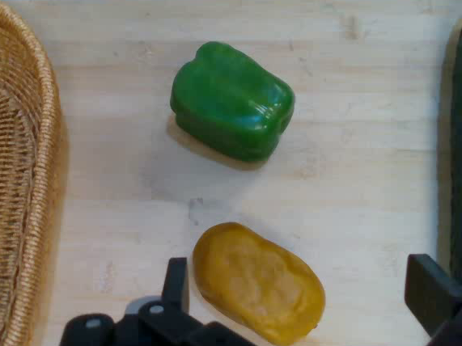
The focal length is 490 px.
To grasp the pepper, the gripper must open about 86 millimeters.
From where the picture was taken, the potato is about 308 millimeters away.
